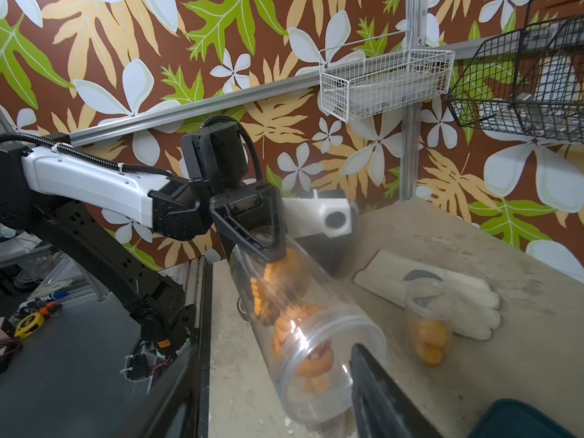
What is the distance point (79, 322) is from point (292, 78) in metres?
0.82

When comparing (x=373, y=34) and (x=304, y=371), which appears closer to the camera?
(x=304, y=371)

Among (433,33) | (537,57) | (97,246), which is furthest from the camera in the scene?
(433,33)

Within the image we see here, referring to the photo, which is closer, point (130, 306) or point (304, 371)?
point (304, 371)

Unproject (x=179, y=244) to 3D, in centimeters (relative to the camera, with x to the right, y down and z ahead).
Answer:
(-35.2, 7.5, 73.9)

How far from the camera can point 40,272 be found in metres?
1.05

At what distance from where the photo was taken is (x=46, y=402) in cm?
44.5

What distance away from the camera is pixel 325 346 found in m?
0.12

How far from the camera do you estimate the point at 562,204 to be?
503 millimetres

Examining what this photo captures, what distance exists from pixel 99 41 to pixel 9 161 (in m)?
0.36

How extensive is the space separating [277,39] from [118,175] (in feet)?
1.62

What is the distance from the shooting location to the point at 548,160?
504mm

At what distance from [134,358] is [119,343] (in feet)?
0.34

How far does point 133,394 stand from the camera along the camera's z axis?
436 mm

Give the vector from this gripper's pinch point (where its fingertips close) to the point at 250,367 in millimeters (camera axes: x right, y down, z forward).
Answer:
(-71, 206, 355)

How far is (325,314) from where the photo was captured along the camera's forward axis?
0.404 feet

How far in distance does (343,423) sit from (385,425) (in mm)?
369

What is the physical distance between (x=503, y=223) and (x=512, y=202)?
5.6 cm

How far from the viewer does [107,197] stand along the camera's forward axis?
1.013 ft

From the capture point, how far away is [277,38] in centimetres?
59.1

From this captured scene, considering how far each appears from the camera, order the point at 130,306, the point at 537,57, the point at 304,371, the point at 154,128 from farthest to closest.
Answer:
the point at 154,128, the point at 537,57, the point at 130,306, the point at 304,371

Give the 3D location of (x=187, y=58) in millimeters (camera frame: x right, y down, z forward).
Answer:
(-244, -347, 553)

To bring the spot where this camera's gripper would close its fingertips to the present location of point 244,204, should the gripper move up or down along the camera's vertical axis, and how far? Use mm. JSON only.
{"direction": "up", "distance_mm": 62}

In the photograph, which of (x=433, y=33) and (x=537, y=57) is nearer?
(x=537, y=57)

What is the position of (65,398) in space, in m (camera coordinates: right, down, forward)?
(-0.442, 0.328, 0.447)

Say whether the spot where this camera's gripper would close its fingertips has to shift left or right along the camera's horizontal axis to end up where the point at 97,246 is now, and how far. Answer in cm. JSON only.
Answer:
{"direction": "left", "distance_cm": 31.4}

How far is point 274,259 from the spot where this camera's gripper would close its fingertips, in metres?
0.08
